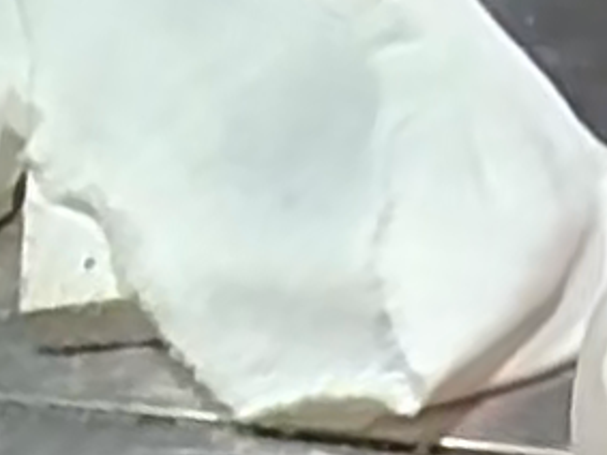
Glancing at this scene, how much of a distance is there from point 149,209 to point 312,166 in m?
0.046

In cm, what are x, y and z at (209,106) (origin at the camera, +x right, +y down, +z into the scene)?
(-2.7, -3.4, 44.3)

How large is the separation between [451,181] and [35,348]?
0.118 meters

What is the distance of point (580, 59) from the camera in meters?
0.481

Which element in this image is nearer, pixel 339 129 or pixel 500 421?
pixel 500 421

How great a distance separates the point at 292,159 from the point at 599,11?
13.3cm

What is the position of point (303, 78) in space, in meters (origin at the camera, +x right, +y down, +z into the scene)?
(0.000, -0.043, 0.449)

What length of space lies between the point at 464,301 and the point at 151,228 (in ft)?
0.277

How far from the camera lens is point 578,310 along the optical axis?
1.302 ft

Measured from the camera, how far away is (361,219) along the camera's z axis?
1.349 ft

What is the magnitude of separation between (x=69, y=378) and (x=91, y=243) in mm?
36

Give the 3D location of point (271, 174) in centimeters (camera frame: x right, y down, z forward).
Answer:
(-0.9, -1.4, 42.5)

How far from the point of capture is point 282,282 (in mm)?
400

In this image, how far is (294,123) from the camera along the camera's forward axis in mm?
438

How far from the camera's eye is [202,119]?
0.440 meters

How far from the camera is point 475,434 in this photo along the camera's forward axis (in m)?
0.388

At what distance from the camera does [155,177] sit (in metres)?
0.423

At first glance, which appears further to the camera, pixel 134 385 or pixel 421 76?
pixel 421 76

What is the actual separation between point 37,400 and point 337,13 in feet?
0.481

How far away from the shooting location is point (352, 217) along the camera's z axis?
0.412 meters
